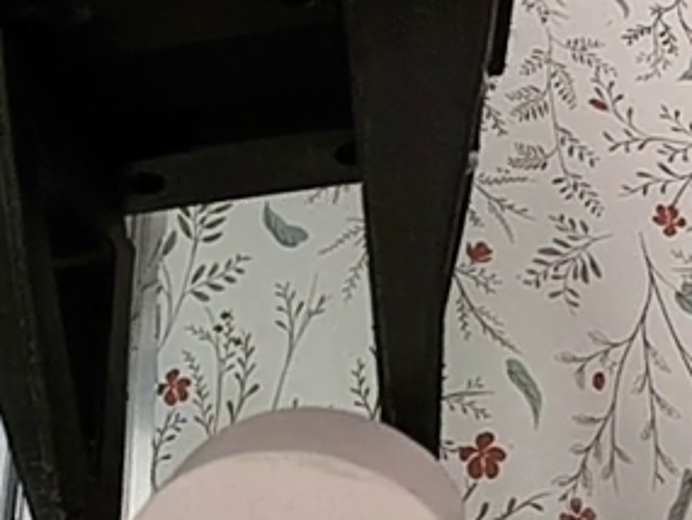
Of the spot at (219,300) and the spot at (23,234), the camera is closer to the spot at (23,234).
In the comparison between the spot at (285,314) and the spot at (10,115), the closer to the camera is the spot at (10,115).
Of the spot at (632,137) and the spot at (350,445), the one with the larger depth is the spot at (632,137).
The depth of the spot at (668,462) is 32.5 centimeters.
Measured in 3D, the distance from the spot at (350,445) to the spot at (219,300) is 29.1 centimeters.
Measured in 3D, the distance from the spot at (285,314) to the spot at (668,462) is 17.7 centimeters.
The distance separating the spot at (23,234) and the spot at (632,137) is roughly 38.7 centimeters.
